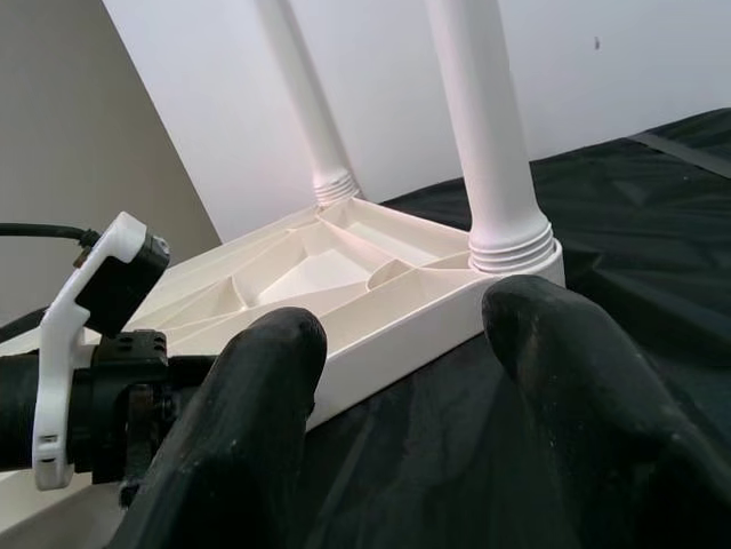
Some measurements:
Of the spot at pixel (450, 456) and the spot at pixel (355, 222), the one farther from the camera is the spot at pixel (355, 222).
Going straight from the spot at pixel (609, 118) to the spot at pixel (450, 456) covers 44.8 cm.
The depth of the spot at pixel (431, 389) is 24.7 cm.
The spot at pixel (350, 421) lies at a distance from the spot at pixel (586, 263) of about 20.3 cm.
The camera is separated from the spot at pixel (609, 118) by 50.0 cm.
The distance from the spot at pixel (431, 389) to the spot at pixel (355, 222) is 32.7 cm.
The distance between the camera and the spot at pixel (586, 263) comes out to 32.9 cm.
